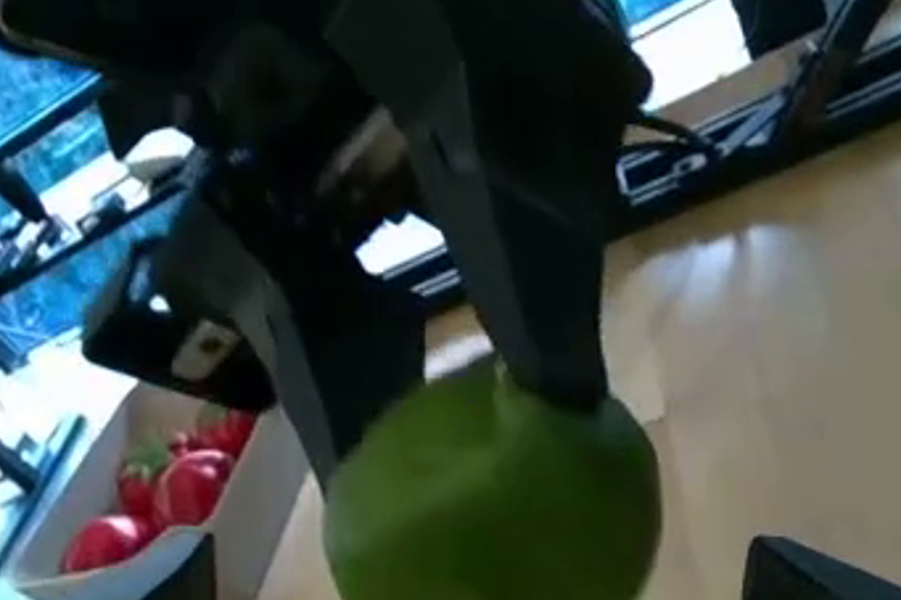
Input: The arm sets a ruler down so it separates the green lime from the tomato at pixel (114, 537). Which side of the ruler is the green lime on in the image, left or right?
Output: right
Input: Which side of the tomato at pixel (114, 537), right or left from the camera's view, is farther from the green lime for a hand to reach in?
Output: left
Input: If the tomato at pixel (114, 537) is ranked as more distant from the camera than the green lime, is that ranking correct or wrong?
Output: correct
